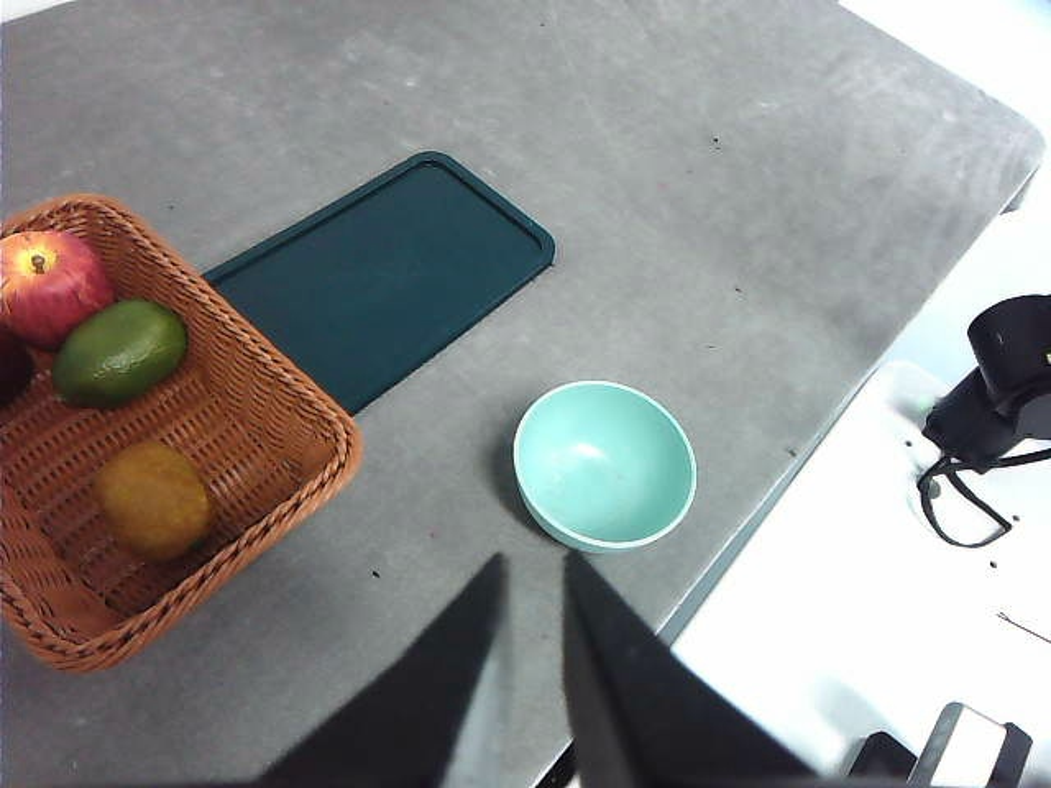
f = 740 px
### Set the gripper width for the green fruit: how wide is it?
My estimate is 2.1in.

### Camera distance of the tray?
23.5in.

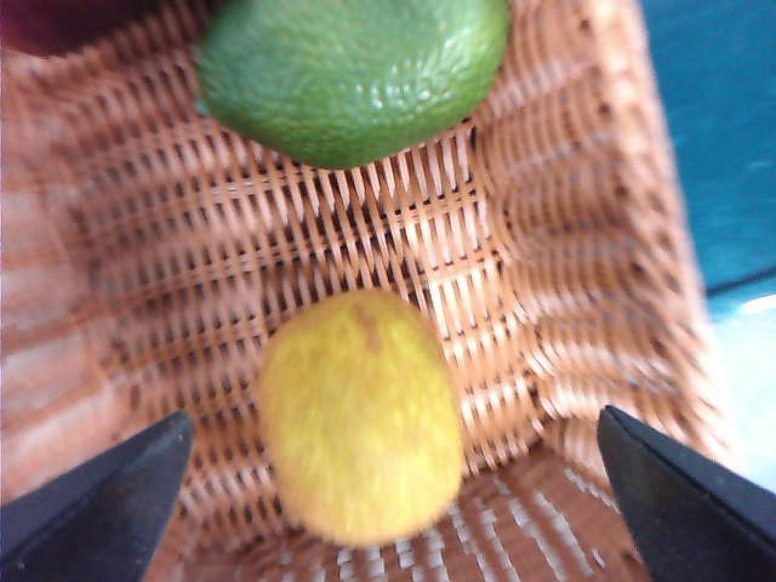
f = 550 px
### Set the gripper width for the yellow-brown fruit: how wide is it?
My estimate is 2.2in.

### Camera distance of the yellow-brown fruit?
5.6in.

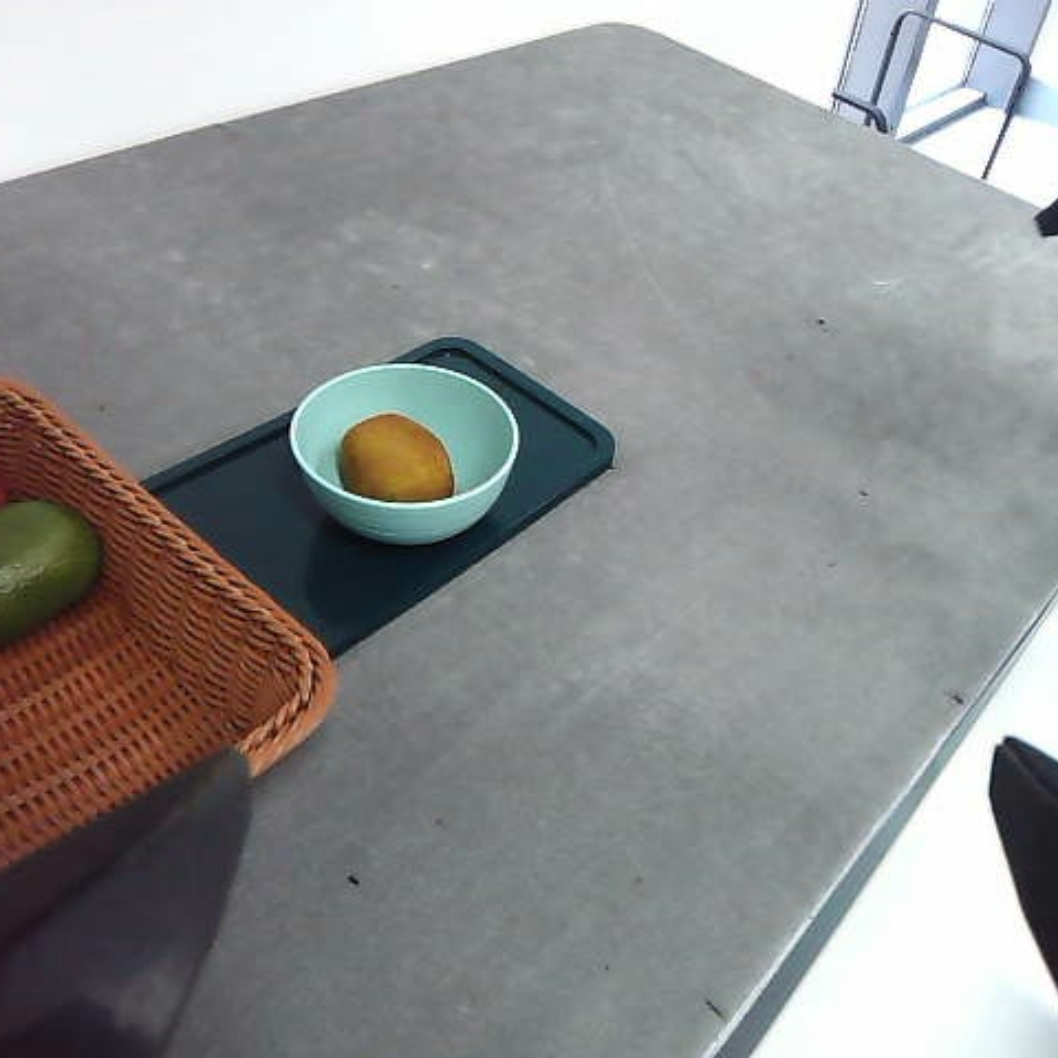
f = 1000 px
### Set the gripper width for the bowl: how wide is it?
My estimate is 4.6in.

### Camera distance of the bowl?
20.4in.

